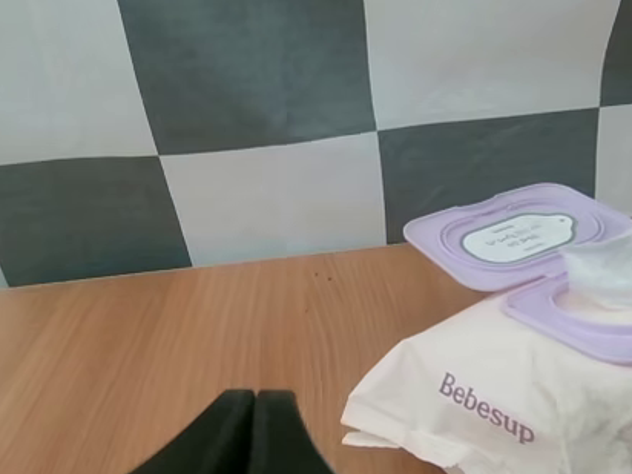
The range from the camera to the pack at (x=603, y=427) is 18.8 cm.
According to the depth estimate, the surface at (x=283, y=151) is 42.2 cm from the camera.
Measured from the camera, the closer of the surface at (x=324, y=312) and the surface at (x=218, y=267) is the surface at (x=324, y=312).
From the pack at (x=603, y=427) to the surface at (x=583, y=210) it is 13.7 cm.
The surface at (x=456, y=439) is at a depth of 22.7 cm.
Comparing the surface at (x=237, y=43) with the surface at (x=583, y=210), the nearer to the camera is the surface at (x=583, y=210).
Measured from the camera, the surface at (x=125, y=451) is 29.7 cm away.
